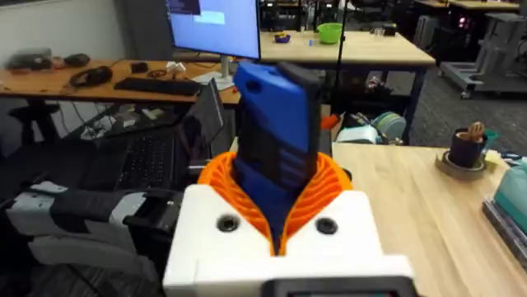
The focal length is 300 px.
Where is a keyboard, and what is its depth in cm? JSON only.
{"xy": [146, 167], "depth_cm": 78.3}
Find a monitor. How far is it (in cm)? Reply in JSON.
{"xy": [215, 24], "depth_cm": 154.6}
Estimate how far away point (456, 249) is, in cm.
59.7
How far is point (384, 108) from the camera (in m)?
2.346
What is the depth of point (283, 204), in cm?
16.1
